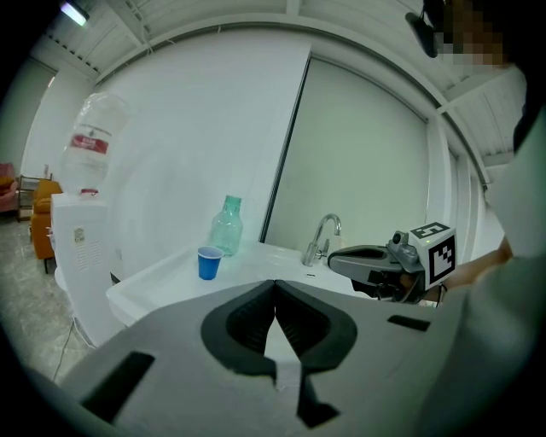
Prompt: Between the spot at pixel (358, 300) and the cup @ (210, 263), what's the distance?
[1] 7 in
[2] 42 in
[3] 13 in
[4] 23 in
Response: 3

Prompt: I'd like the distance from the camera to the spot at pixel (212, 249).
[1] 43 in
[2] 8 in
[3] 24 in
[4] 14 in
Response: 4

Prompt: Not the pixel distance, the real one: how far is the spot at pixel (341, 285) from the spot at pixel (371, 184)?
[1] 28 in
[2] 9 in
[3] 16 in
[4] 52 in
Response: 1

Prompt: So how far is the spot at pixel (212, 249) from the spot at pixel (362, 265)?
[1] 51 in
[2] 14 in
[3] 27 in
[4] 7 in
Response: 2

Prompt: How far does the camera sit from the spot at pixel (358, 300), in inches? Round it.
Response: 2 in.

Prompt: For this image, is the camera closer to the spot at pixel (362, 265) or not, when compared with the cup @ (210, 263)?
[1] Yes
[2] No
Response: 1

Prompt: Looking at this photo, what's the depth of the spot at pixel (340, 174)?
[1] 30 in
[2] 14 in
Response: 1

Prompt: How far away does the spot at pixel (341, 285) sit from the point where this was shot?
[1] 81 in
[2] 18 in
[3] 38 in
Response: 2

